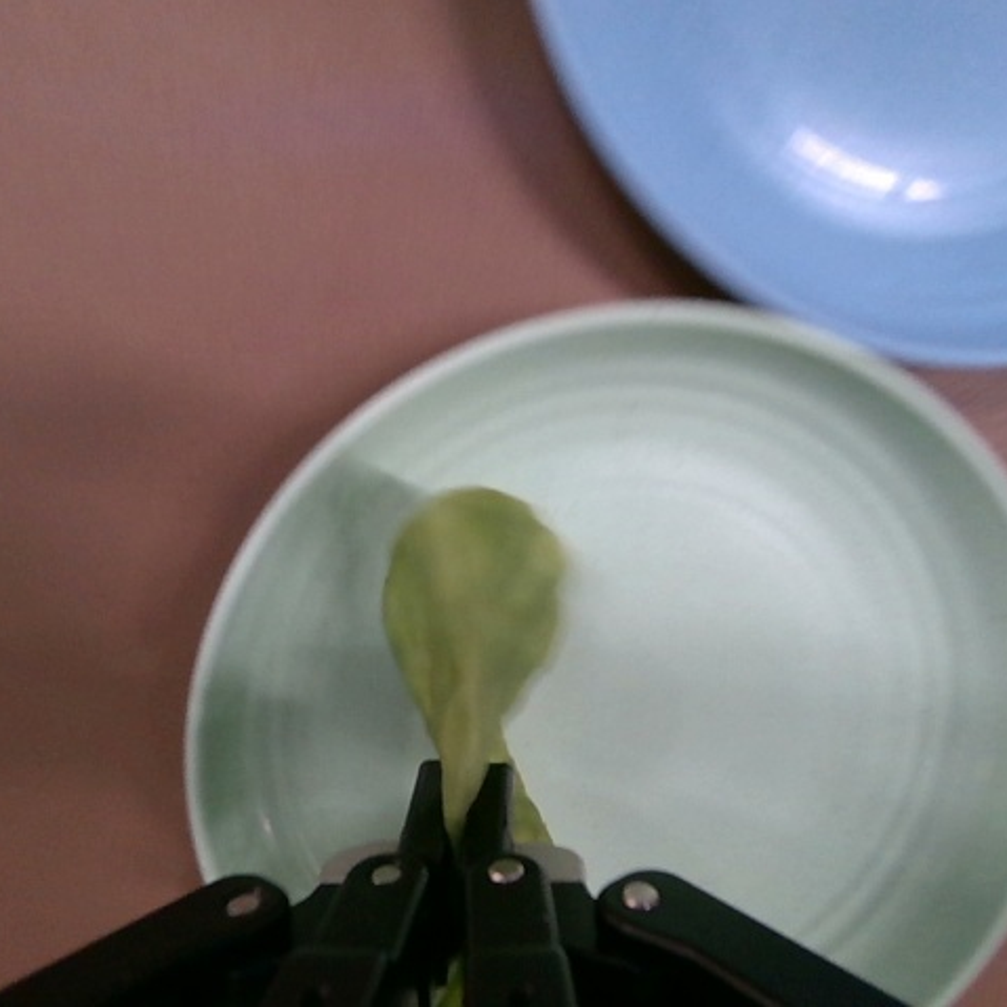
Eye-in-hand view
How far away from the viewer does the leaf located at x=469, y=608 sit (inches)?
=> 6.1 in
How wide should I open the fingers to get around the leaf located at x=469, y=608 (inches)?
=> 1.1 in
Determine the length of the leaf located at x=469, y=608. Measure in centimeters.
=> 6.6 cm
